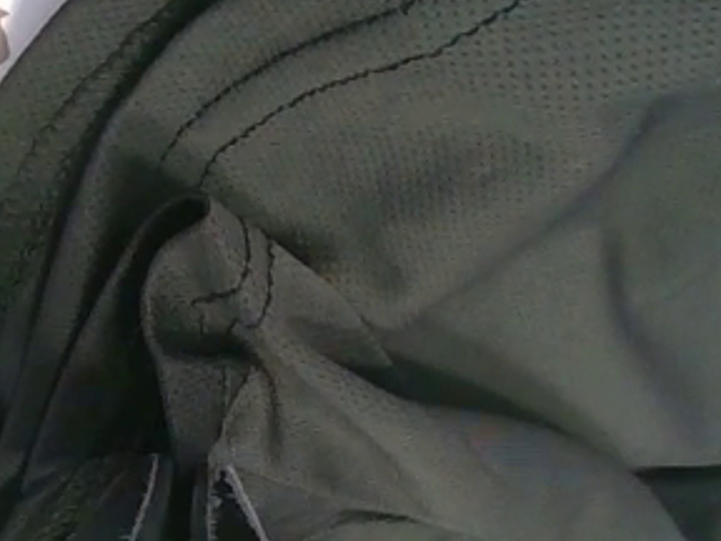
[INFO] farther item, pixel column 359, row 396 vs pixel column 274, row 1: pixel column 359, row 396
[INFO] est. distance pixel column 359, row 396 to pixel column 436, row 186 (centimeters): 3.6
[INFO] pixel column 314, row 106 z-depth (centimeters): 12.5
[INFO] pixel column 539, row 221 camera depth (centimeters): 14.3
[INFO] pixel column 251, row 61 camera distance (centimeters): 11.7
